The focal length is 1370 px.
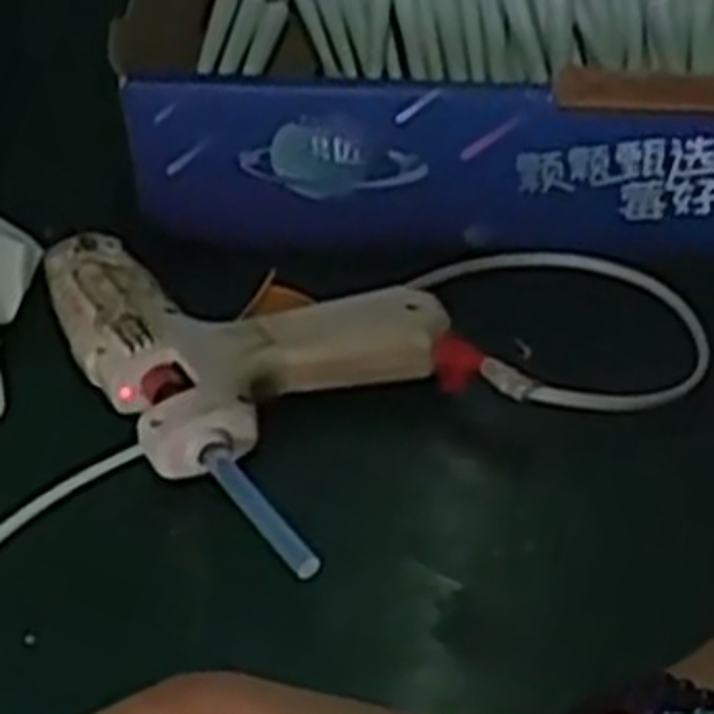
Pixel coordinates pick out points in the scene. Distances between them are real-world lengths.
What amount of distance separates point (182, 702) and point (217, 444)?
22.6cm

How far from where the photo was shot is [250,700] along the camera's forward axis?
0.692 ft

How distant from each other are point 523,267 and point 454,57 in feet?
0.494

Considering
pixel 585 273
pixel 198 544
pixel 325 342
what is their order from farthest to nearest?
pixel 585 273 > pixel 325 342 > pixel 198 544

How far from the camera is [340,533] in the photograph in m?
0.411

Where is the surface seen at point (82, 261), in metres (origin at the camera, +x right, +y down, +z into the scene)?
(-0.096, -0.033, 0.496)

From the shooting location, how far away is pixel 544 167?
0.507 m

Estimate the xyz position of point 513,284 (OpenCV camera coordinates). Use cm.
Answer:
(6.0, -2.8, 52.6)

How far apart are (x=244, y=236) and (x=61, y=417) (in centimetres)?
11.7

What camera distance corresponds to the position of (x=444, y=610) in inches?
15.74

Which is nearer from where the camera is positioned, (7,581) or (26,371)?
(7,581)

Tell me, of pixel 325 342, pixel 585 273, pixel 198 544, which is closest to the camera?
pixel 198 544

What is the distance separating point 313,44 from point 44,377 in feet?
0.834

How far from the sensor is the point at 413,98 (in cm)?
49.2

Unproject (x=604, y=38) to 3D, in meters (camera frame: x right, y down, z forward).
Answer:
(0.114, -0.145, 0.637)

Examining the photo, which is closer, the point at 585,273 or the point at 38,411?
the point at 38,411

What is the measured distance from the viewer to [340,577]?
40.1 centimetres

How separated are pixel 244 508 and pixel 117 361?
0.077m

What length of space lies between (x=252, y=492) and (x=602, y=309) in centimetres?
17.1

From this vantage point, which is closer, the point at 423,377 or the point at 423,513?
the point at 423,513

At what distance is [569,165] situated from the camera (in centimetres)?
50.8

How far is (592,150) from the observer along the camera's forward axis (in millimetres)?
500

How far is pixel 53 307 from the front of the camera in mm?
494
